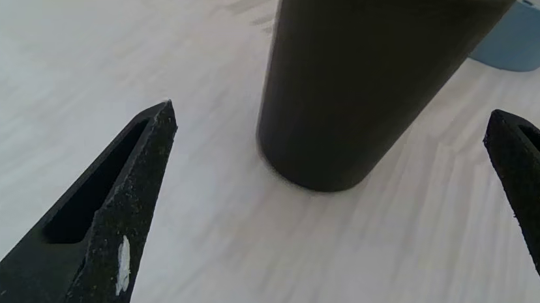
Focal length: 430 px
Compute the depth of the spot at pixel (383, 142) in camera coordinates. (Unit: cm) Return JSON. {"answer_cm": 18.4}
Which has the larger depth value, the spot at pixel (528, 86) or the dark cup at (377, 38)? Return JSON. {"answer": "spot at pixel (528, 86)"}
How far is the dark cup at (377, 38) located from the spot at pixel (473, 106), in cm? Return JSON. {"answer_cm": 17.8}
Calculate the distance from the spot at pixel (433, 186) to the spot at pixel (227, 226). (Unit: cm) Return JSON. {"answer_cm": 11.4}
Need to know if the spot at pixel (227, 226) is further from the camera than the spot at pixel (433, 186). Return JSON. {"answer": false}
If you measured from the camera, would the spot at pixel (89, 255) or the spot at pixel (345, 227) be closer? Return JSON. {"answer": "spot at pixel (89, 255)"}
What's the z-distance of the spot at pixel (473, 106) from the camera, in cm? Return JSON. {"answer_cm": 27.6}
